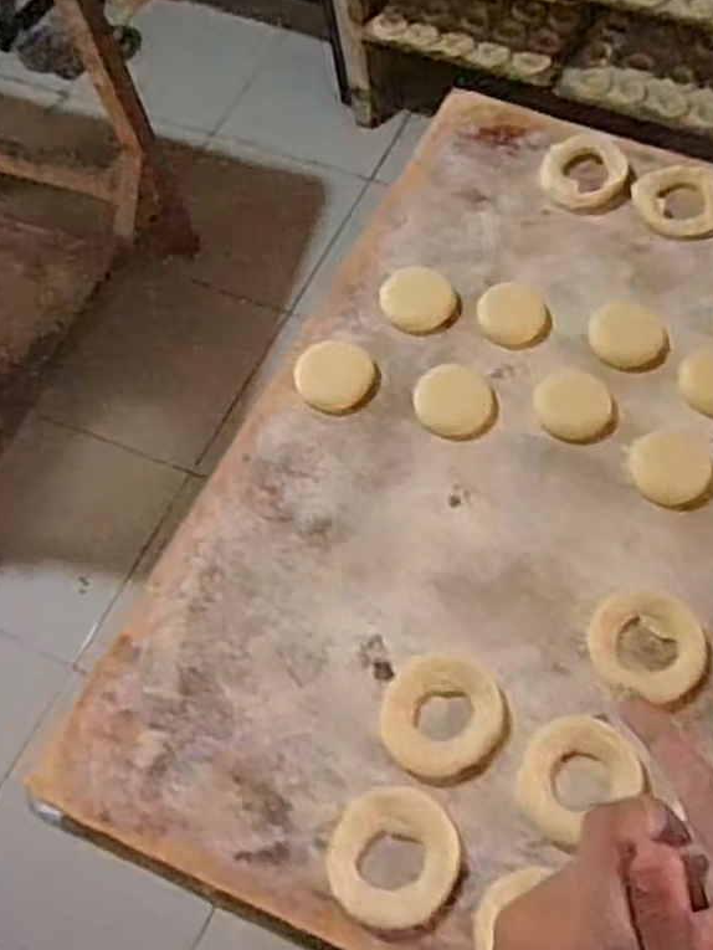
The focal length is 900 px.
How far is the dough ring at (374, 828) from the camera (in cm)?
48.1
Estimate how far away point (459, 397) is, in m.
0.60
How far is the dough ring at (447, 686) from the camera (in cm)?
51.6
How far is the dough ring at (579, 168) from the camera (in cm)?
69.1
